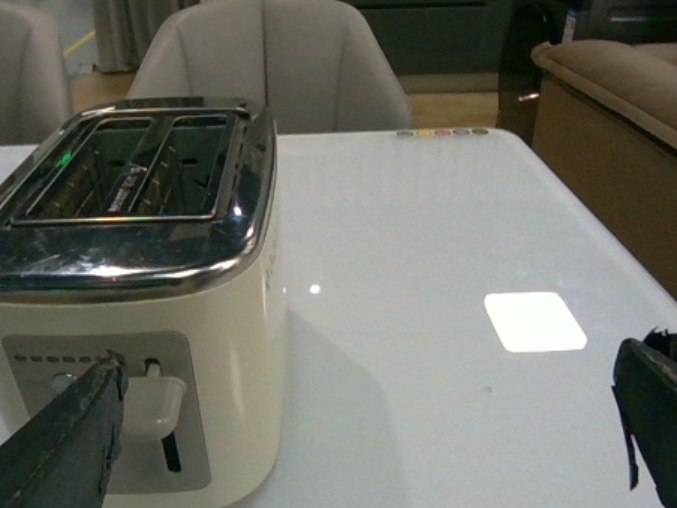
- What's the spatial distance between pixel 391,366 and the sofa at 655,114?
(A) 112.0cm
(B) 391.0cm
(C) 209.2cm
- (A) 112.0cm
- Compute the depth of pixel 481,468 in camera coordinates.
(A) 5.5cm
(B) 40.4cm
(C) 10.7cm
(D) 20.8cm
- (B) 40.4cm
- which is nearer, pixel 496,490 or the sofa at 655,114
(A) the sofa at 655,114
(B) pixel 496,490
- (B) pixel 496,490
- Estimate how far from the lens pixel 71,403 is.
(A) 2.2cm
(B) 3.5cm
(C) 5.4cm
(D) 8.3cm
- (D) 8.3cm
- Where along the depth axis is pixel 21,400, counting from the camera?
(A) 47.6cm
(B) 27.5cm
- (B) 27.5cm
